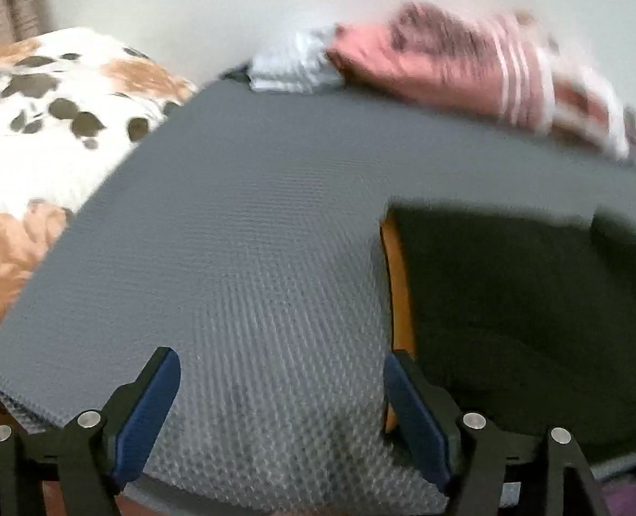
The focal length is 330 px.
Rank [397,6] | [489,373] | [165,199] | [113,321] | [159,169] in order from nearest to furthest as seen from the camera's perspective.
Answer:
[489,373]
[113,321]
[165,199]
[159,169]
[397,6]

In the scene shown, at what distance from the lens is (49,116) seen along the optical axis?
0.292 metres

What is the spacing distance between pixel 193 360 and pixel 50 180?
0.917ft

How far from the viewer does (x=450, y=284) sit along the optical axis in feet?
0.640

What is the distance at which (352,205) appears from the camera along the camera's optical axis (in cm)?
28.6

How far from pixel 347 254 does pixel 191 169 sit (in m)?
0.194

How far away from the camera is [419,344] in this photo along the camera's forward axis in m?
0.167

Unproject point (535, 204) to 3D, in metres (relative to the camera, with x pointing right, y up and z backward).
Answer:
(0.244, 0.059, -0.310)

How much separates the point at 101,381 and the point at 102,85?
45.7 centimetres

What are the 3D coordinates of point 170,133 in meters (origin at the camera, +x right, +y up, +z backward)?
(-0.190, 0.167, -0.385)

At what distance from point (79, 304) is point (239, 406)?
0.146m

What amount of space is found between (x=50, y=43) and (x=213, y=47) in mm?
335

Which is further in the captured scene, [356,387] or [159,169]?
[159,169]

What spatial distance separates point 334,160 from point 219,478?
11.86 inches

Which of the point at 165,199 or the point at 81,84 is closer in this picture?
the point at 165,199

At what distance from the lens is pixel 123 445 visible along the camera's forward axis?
0.057 metres

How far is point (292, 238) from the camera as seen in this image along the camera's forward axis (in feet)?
0.832

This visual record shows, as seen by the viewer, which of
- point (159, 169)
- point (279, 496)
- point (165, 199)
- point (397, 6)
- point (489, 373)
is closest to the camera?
point (279, 496)

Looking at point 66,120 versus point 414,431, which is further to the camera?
point 66,120

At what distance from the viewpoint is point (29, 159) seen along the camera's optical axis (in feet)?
0.842

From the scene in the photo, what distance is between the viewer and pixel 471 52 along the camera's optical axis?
0.405m

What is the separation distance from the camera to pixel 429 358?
0.161 meters

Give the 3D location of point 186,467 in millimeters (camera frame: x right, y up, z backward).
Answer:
(-64, -108, -135)
